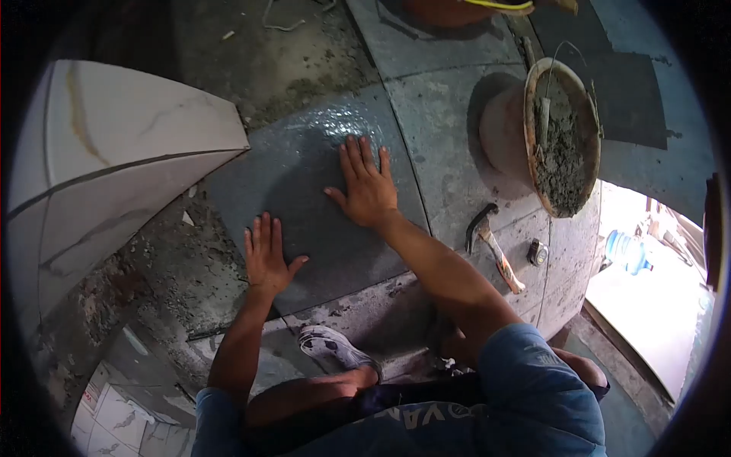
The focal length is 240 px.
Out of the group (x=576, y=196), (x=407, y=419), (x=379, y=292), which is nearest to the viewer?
(x=407, y=419)

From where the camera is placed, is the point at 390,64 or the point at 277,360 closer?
the point at 390,64

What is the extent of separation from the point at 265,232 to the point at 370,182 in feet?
0.735

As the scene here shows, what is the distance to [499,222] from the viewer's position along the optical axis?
52.3 cm

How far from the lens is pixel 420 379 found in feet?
2.323

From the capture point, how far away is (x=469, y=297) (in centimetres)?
30.3

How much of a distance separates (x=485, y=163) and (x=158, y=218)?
2.650ft

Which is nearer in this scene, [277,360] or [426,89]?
[426,89]

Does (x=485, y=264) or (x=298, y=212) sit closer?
(x=298, y=212)

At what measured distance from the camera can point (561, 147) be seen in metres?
0.278

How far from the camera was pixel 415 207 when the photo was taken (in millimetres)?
475

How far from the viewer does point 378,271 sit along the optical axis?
0.516 metres

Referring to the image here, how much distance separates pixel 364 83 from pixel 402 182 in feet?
0.691

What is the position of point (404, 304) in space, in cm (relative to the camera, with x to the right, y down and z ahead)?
(9.7, 17.5, 55.4)

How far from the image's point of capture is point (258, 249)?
43.3 centimetres

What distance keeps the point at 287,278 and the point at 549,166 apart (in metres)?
0.518

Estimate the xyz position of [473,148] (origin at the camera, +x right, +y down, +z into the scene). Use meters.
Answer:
(0.234, -0.183, 0.444)

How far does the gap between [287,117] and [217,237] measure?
31.5 cm

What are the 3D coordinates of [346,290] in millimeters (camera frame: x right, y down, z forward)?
(-43, 131, 522)

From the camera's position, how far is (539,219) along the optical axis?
0.542m

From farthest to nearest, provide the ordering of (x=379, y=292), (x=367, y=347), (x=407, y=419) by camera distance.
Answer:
(x=367, y=347), (x=379, y=292), (x=407, y=419)

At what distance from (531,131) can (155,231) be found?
2.712 feet

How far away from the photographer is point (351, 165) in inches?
16.06
